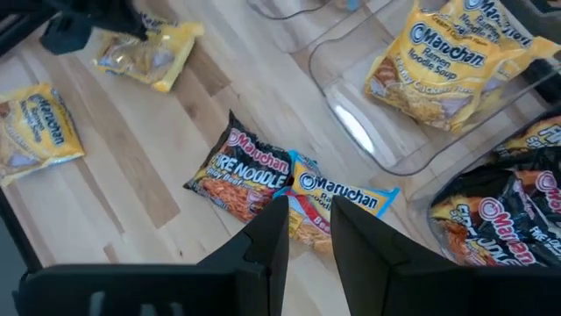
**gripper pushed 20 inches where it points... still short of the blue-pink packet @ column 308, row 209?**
No.

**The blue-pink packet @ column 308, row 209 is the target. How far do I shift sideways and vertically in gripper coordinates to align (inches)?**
0.7 inches to the right / 4.6 inches down.

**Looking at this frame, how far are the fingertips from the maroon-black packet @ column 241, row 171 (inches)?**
10.0 inches.

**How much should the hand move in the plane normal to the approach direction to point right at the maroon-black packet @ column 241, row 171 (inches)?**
2.6 inches to the left / 3.2 inches down.

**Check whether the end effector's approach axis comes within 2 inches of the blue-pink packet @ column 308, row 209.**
No.

